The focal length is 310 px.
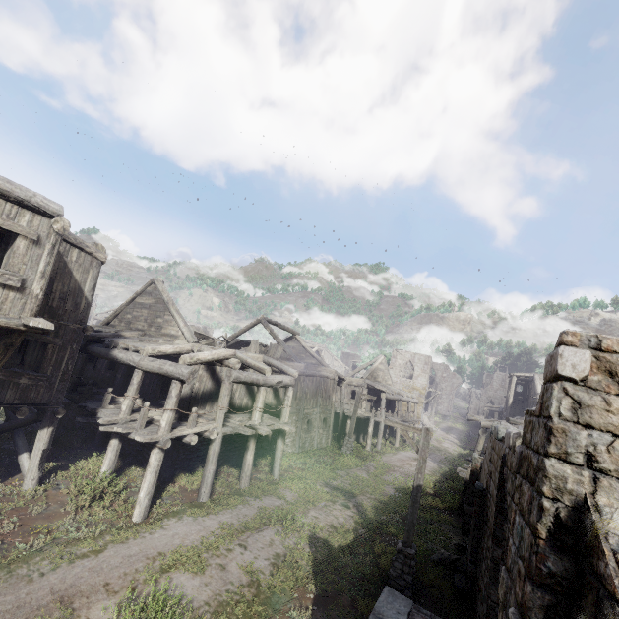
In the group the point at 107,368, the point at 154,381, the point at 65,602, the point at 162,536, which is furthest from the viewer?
the point at 107,368

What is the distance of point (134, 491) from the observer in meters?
11.5

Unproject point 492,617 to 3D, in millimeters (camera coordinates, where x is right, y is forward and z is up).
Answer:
(4201, 7166, -7095)

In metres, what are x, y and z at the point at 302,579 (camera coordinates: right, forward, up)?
(-0.20, 8.80, -7.60)

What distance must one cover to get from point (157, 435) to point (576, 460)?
430 inches

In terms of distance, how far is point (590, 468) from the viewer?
2.78 metres

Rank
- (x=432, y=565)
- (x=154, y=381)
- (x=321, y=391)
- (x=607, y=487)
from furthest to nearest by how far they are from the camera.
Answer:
(x=321, y=391)
(x=154, y=381)
(x=432, y=565)
(x=607, y=487)

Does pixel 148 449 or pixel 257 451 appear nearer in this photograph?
pixel 148 449

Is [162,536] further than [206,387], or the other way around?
[206,387]

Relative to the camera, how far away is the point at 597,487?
267 centimetres

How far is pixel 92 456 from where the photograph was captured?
13.3 meters

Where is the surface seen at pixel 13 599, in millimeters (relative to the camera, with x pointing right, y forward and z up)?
(-5986, 6341, -5879)

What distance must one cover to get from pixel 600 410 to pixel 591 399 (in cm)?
11

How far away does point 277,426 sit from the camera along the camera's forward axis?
15145mm

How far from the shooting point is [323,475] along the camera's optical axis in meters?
17.2

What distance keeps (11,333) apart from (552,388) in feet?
35.4

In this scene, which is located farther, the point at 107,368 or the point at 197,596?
the point at 107,368

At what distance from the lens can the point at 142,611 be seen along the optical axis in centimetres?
616

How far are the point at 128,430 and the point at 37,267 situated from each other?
19.9 feet

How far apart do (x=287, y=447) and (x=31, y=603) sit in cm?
1484

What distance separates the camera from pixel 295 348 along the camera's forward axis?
92.9ft

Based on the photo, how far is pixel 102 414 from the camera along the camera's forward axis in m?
12.2

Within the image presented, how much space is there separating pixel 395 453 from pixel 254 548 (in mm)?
21521
